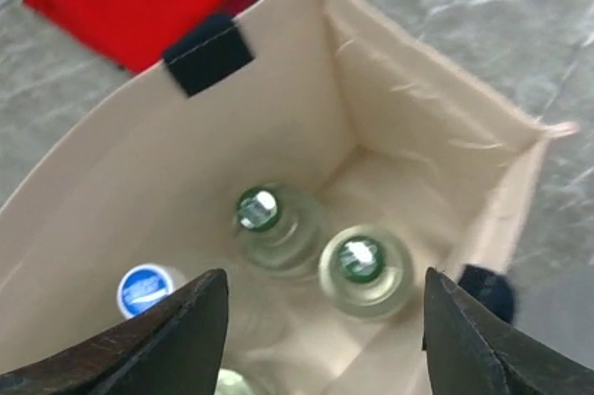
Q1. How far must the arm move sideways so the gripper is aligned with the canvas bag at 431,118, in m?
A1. 0.047m right

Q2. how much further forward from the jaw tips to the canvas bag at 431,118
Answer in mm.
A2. 128mm

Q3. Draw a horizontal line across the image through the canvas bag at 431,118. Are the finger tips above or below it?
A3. below

